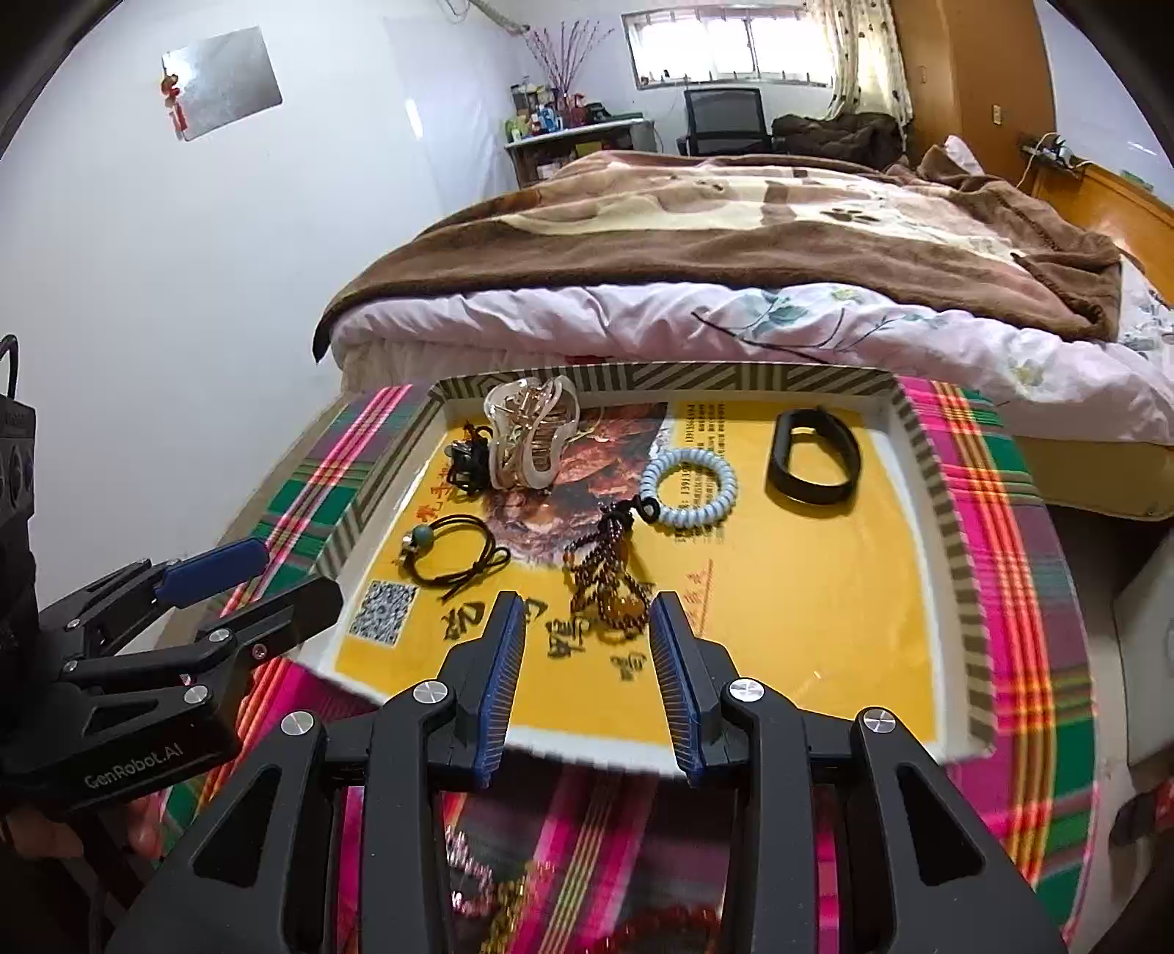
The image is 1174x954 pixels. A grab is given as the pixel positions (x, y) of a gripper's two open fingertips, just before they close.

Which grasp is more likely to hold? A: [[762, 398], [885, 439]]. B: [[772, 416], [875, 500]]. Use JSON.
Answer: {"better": "B", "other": "slips"}

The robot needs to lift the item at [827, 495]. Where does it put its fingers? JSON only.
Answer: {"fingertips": [[754, 443], [877, 475]]}

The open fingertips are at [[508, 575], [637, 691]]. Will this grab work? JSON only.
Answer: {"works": false, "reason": "misses"}

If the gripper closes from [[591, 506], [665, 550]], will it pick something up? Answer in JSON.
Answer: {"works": true}

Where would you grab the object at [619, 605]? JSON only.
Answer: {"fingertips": [[598, 508], [682, 550]]}

